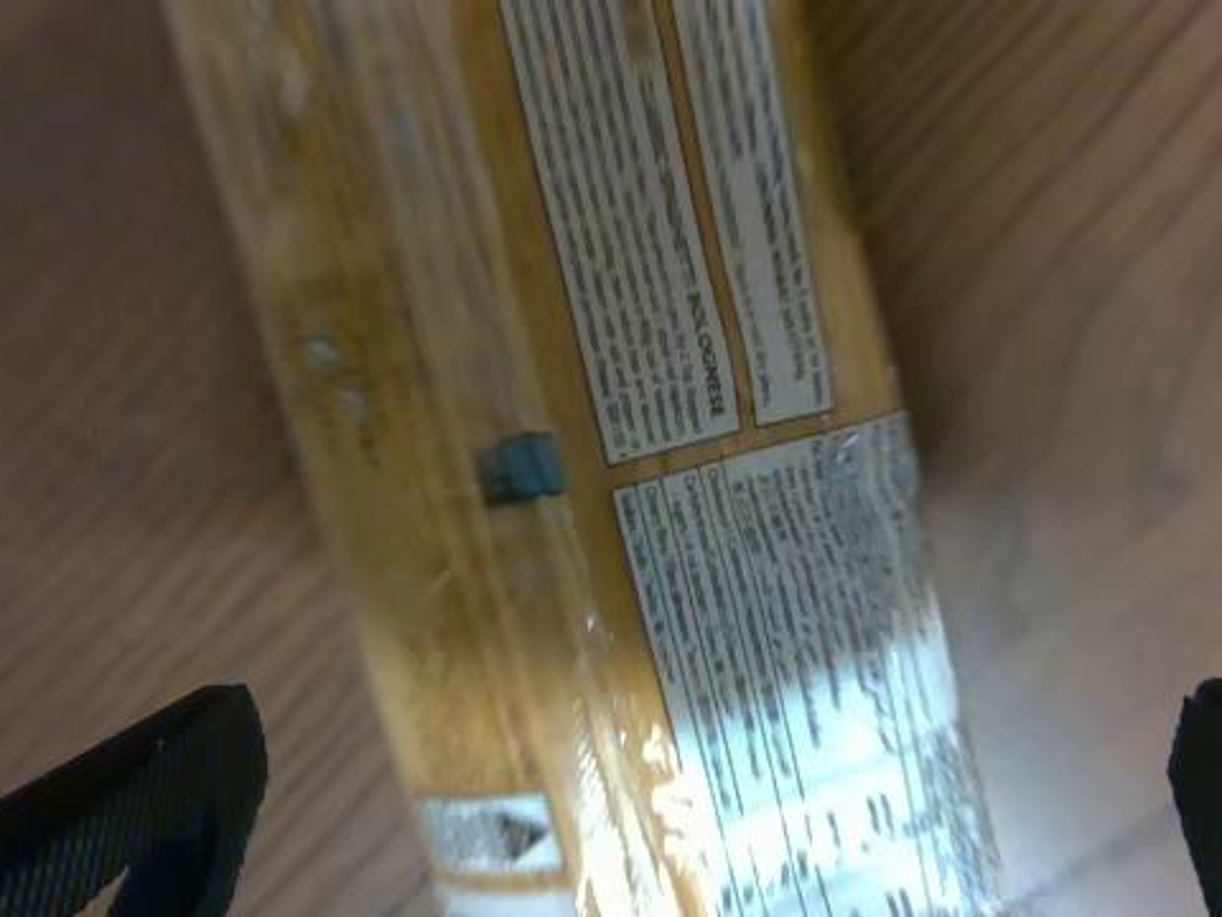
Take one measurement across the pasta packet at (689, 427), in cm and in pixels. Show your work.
True size ~ 8.2 cm
Opposite edges: (320, 523), (895, 375)
Apparent size = sqrt((895 - 320)**2 + (523 - 375)**2) = 594 px
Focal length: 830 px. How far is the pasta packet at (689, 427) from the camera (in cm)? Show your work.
Depth = focal length * true size / apparent size = 830 * 8.2 / 594 = 11.5 cm
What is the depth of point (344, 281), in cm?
10.3
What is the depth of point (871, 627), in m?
0.115
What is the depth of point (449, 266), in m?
0.101
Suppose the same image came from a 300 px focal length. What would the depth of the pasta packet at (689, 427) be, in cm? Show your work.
Depth = focal length * true size / apparent size = 300 * 8.2 / 594 = 4.1 cm
